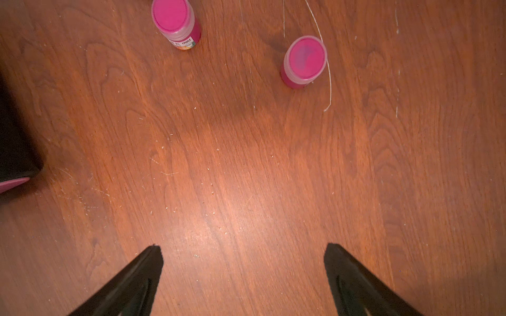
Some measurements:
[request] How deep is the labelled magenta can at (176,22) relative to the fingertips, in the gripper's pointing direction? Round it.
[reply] About 12 cm, forward only.
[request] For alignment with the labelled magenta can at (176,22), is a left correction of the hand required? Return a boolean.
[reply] True
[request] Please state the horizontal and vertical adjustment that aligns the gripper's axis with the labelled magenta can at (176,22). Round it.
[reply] It's 6 cm to the left and 12 cm up.
